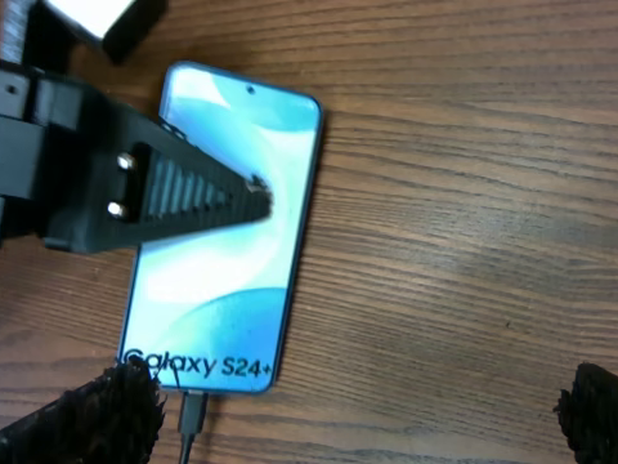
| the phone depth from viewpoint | 211 millimetres |
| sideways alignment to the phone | 80 millimetres to the left |
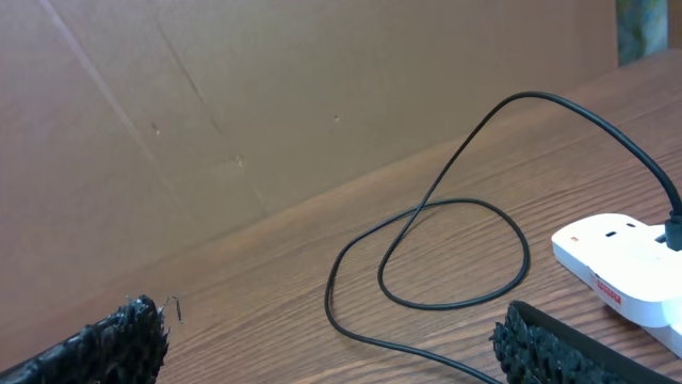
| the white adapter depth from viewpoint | 221 millimetres |
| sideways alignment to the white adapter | 180 millimetres to the right |
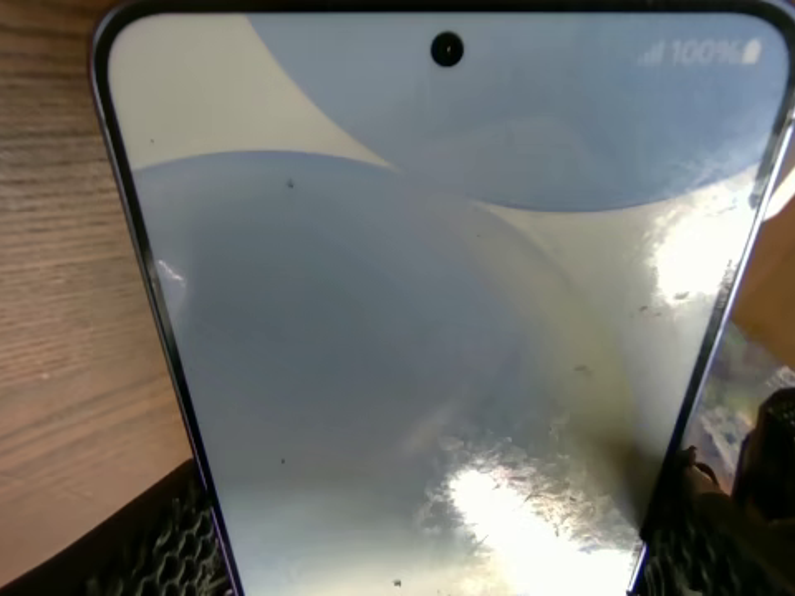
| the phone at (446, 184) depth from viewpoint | 64 millimetres |
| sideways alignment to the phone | 5 millimetres to the right |
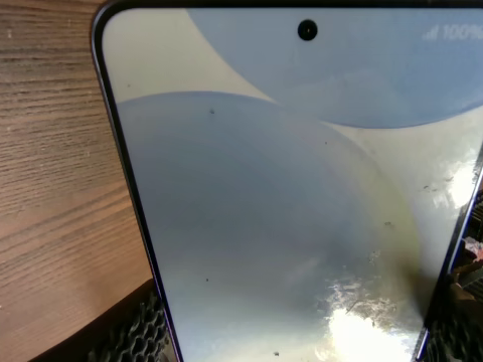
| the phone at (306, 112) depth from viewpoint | 63 millimetres |
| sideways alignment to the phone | 5 millimetres to the right |
